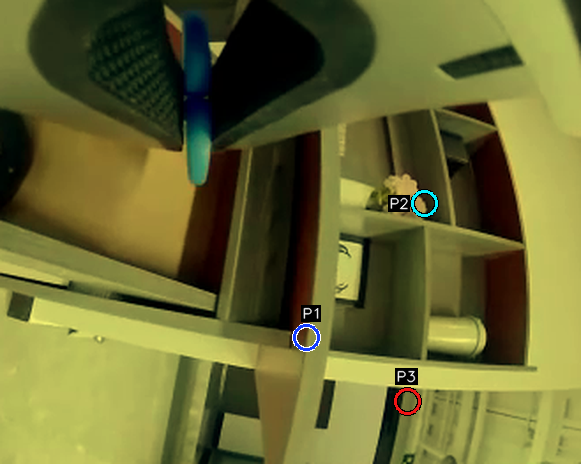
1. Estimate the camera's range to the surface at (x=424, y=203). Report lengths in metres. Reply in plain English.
Depth: 0.65 m.
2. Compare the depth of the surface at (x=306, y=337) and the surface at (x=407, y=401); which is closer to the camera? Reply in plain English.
It's the surface at (x=306, y=337).
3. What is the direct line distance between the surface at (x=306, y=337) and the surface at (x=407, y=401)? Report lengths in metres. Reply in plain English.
approx 3.67 m
